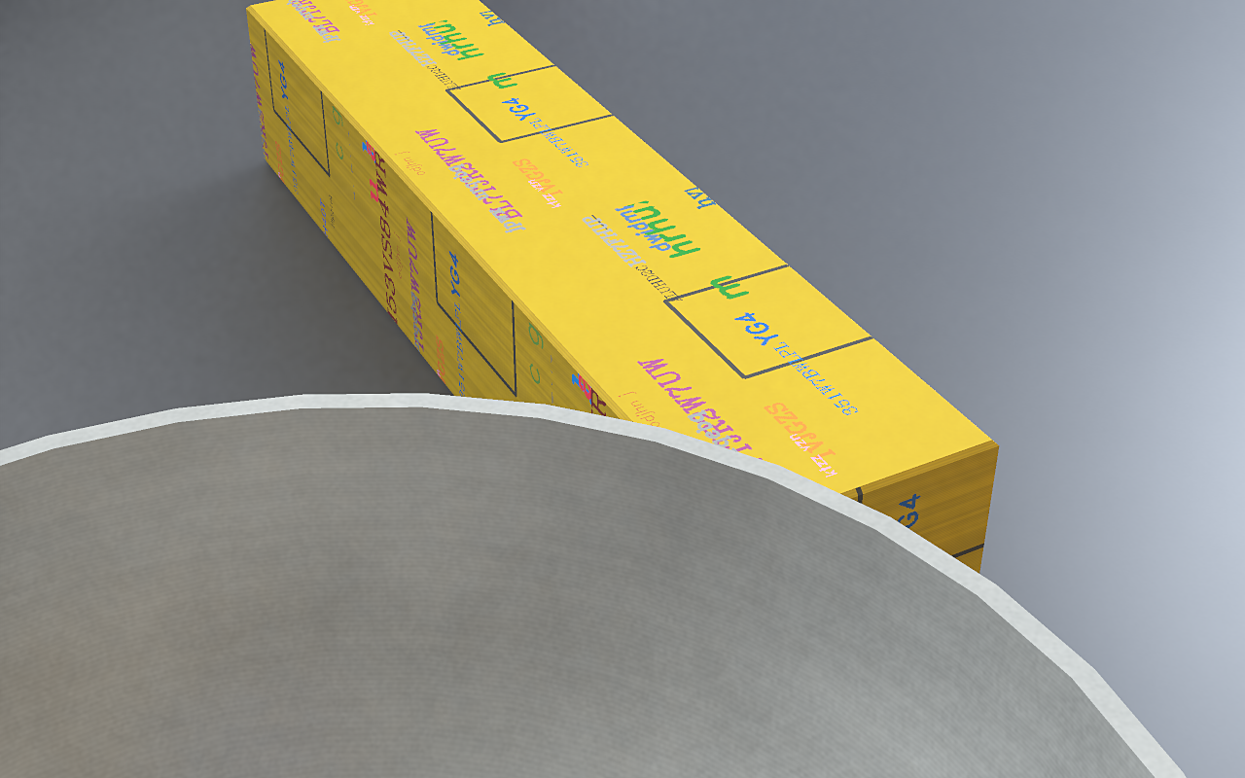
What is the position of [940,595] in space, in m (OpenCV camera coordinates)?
(0.036, 0.023, 0.208)

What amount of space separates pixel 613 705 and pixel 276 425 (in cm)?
5.5

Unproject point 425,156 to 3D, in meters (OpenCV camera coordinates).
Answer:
(-0.036, -0.042, 0.334)

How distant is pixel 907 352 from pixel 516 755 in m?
0.141

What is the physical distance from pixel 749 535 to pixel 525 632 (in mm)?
34

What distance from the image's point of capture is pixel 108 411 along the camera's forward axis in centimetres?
33.3

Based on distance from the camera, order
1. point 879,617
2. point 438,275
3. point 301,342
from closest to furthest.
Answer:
point 879,617 → point 438,275 → point 301,342

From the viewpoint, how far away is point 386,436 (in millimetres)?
234

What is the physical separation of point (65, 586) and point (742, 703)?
8.6 centimetres

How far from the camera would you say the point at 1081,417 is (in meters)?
0.333

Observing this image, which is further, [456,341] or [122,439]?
[456,341]

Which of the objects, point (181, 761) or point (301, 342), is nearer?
point (181, 761)

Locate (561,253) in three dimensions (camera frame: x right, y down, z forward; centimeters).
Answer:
(-1.0, -2.2, 30.7)

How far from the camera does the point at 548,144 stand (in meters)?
0.338

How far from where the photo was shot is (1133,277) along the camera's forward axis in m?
0.372

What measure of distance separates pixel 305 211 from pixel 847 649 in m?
0.207

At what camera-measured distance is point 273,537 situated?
0.781 feet

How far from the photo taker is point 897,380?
278mm

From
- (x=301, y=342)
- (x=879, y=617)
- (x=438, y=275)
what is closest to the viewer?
(x=879, y=617)

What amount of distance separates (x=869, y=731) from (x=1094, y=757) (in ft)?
0.111

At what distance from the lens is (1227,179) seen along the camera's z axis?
15.96 inches

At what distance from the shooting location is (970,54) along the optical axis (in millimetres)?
456
